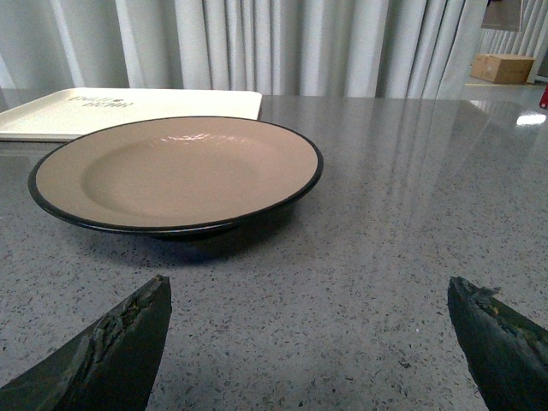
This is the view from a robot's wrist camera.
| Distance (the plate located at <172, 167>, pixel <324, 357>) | 9.0 in. |
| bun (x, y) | Can't see any bun. |
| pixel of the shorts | Not visible. |
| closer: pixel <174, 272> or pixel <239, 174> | Pixel <174, 272>. |
